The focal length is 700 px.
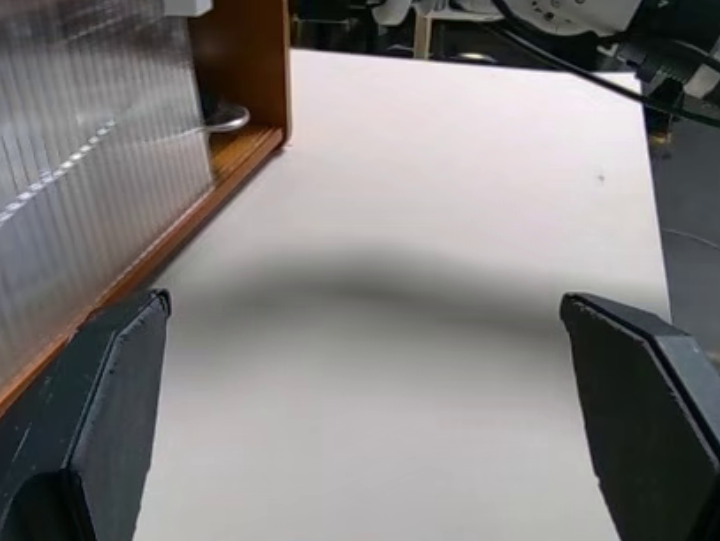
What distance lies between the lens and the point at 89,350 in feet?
0.266

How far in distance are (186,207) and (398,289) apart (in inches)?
5.29

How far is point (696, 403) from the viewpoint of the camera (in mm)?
76

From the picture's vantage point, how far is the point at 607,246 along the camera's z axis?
437mm

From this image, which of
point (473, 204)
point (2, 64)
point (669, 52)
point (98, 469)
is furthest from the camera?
point (473, 204)

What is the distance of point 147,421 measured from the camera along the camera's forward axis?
94 millimetres

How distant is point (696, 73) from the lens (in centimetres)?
34.1

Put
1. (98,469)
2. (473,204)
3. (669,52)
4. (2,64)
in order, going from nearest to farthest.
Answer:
(98,469) < (2,64) < (669,52) < (473,204)

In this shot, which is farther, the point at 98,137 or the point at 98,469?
the point at 98,137

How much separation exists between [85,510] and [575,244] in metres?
0.405

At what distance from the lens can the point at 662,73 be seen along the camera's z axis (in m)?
0.358

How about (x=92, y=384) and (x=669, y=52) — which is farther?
(x=669, y=52)

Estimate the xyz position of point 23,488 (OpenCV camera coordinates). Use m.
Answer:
(-0.032, 0.021, 0.064)

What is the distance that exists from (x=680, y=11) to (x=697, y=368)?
0.301 meters

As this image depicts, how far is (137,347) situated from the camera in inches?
3.51

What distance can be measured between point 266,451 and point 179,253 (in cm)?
17.5

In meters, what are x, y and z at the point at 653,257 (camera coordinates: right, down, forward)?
(0.176, -0.008, 0.426)

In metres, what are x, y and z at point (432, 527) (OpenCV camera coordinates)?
(0.026, 0.095, 0.256)

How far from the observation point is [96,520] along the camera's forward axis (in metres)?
0.071

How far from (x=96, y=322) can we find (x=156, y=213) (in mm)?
303

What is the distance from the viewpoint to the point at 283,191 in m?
0.495

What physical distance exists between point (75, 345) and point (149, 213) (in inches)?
11.94
